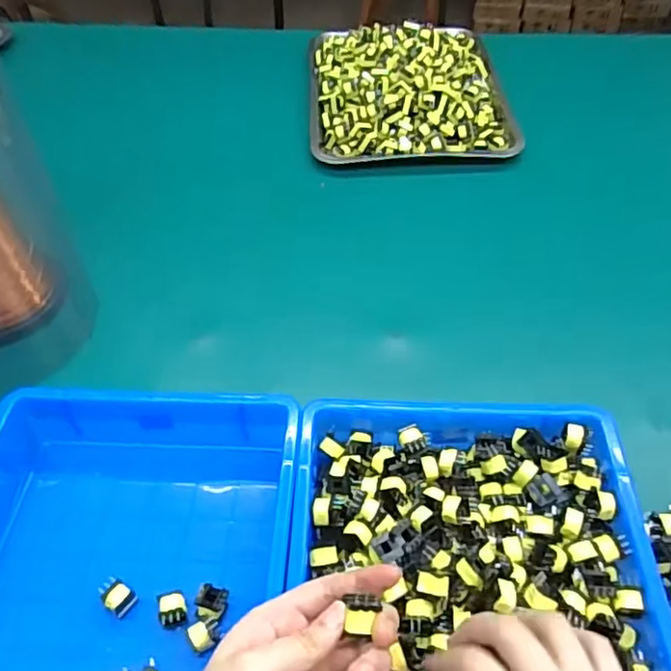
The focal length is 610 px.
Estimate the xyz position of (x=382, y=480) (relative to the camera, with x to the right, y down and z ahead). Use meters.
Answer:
(0.036, 0.111, 0.467)

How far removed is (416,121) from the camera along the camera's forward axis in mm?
809

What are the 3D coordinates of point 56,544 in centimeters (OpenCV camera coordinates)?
(-21.7, 16.2, 47.7)

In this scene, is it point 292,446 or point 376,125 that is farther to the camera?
point 376,125

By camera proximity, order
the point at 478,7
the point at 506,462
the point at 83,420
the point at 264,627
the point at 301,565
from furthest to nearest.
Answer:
the point at 478,7 > the point at 83,420 > the point at 506,462 > the point at 301,565 > the point at 264,627

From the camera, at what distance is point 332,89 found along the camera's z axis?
0.873 meters

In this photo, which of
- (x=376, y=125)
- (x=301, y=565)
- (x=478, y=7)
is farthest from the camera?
(x=478, y=7)

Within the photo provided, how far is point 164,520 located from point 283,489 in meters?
0.119

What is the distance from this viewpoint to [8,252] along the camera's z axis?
1.984 ft

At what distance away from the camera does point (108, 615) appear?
0.439 m

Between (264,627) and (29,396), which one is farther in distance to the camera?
(29,396)

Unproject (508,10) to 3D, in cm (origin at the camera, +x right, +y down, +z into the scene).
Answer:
(68.5, -128.8, 242.8)

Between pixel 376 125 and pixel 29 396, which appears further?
pixel 376 125

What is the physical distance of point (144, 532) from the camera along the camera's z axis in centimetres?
49.0

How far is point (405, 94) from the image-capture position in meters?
0.823

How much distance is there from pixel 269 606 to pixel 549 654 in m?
0.141

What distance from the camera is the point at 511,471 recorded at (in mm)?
463

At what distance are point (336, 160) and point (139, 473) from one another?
1.593 ft

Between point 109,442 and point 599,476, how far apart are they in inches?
15.47

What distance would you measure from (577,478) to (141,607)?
13.18 inches

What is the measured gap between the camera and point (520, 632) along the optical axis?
30.7 cm

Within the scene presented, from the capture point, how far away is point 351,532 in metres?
0.428

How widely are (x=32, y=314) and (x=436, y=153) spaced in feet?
1.717
